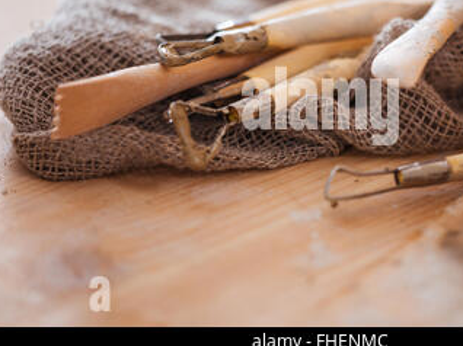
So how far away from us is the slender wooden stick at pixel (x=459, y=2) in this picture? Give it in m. 0.355
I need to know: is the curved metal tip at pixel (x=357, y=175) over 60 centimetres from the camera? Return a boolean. False
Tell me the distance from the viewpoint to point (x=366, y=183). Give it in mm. 328
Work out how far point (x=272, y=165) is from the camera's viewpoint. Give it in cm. 33.9
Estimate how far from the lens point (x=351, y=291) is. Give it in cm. 28.9
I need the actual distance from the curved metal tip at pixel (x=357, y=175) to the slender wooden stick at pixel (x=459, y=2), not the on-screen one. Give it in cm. 7.9
